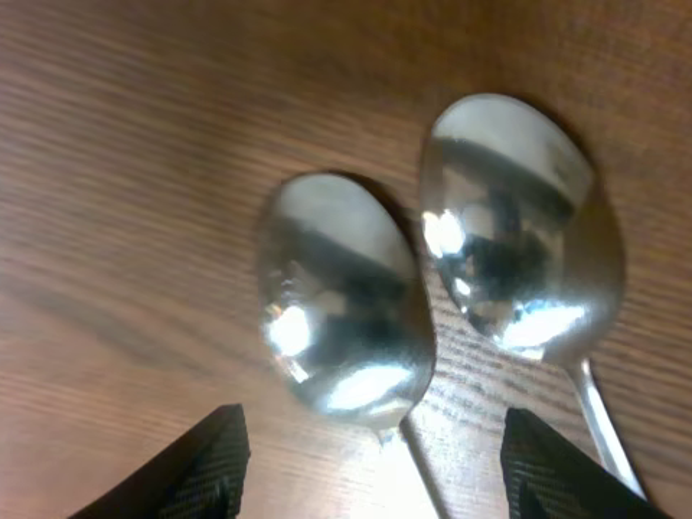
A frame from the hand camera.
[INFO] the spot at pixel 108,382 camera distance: 0.141 m
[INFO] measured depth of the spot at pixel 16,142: 0.116 m
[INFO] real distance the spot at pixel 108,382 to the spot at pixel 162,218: 0.056 m
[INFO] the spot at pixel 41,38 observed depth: 0.108 m
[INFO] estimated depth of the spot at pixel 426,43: 0.103 m
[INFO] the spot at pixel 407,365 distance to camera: 0.113 m
